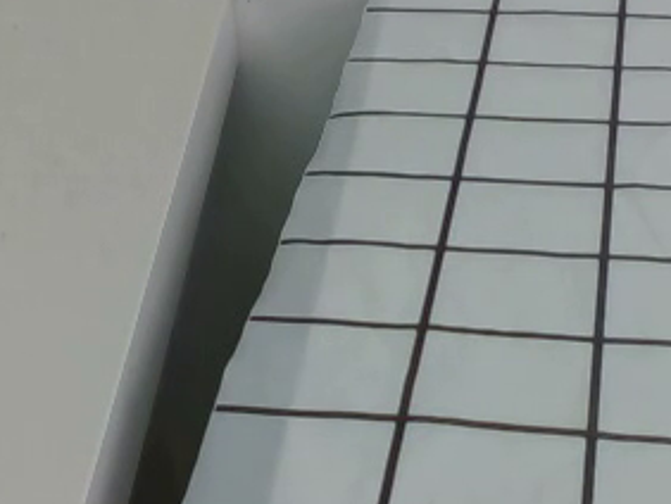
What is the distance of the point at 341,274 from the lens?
42.9 cm

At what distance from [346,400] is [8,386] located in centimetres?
9.5

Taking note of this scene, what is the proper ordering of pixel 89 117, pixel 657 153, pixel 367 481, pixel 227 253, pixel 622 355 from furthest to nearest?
1. pixel 227 253
2. pixel 89 117
3. pixel 657 153
4. pixel 622 355
5. pixel 367 481

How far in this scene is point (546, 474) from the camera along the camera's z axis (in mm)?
351

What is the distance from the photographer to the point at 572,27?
1.806 feet

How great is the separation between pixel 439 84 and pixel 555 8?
72mm

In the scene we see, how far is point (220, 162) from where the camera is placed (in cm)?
63.5

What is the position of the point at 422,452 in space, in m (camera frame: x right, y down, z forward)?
(0.022, 0.051, 0.360)

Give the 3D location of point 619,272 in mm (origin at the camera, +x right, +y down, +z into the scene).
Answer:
(84, 6, 421)

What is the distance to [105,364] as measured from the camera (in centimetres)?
40.4

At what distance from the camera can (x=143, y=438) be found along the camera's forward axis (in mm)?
409

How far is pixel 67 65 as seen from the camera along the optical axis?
1.828ft

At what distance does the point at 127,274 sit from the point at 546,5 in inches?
8.56

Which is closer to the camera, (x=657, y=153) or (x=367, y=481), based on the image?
(x=367, y=481)

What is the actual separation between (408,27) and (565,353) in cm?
20.7

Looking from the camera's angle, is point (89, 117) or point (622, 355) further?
point (89, 117)

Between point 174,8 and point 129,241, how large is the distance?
16.7 centimetres

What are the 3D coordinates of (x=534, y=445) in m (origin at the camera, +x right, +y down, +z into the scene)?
(0.051, 0.049, 0.359)

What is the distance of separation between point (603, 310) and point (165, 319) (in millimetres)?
135

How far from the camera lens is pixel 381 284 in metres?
0.423

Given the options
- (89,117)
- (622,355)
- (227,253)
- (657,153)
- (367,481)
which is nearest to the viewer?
(367,481)

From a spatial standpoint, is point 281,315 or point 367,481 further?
point 281,315

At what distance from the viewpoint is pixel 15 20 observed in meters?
0.593
